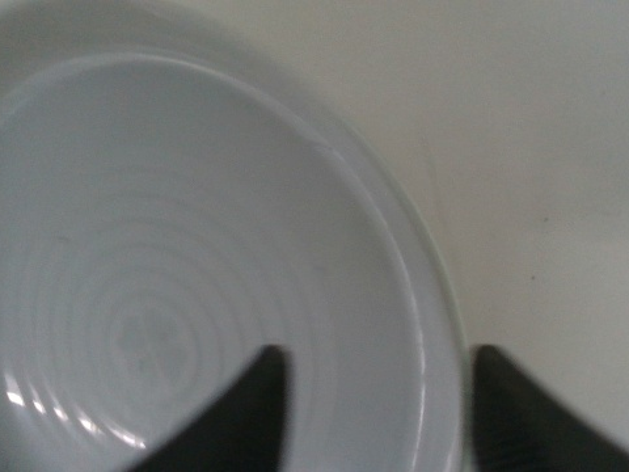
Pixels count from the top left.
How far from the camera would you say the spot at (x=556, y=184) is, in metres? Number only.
0.160

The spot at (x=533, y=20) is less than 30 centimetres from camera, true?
Yes

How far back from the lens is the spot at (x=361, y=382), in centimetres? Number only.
18.1

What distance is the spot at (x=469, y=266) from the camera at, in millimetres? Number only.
169

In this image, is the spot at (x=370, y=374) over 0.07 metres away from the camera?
Yes

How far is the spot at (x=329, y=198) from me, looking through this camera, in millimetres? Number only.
182

